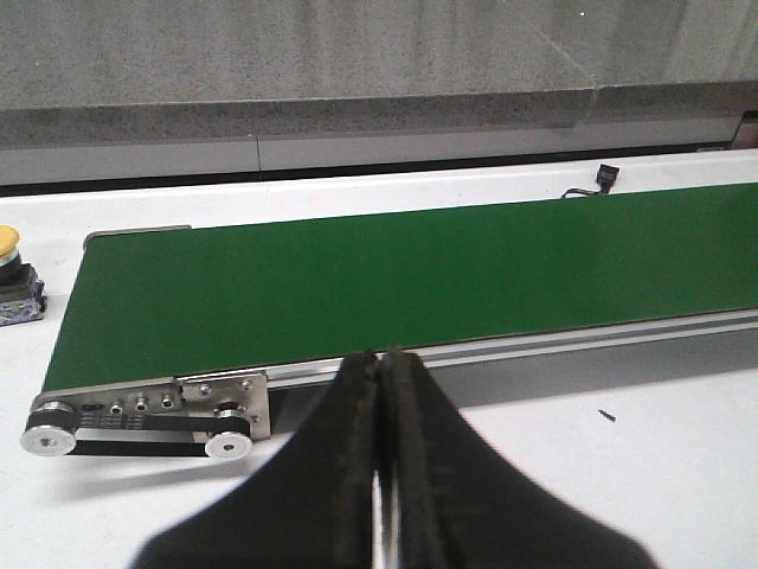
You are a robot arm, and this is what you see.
If you edit the photo so the long green conveyor belt near (193, 301) and the yellow button near (8, 236) trade places, would the yellow button near (8, 236) then be on the left or right of the long green conveyor belt near (193, 301)?
Right.
As a shutter curtain closes across the frame starting from the right, which is hidden last, the yellow button near (8, 236) or the long green conveyor belt near (193, 301)?
The yellow button.
